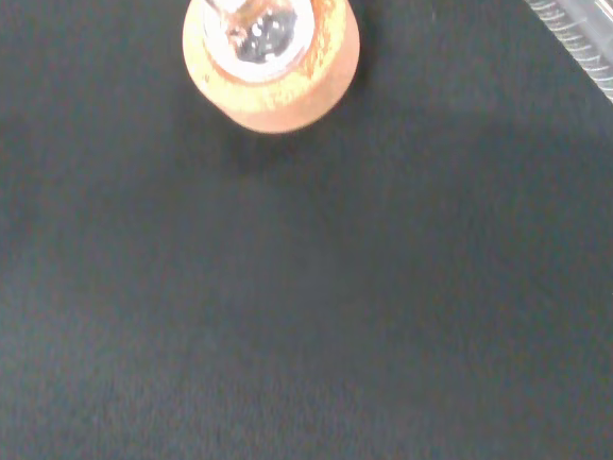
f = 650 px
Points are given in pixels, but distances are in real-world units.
How much is the distance from the spot at pixel <185, 192> to the spot at pixel <94, 255>?
about 5.8 cm

Could you estimate how far the spot at pixel <437, 85> is from the camera?
about 29.6 cm

Straight-line distance, the spot at pixel <516, 11> to the spot at pixel <437, 85>?
about 4.7 cm

How far is the spot at pixel <336, 284> away from the spot at pixel <399, 159>?
about 6.4 cm

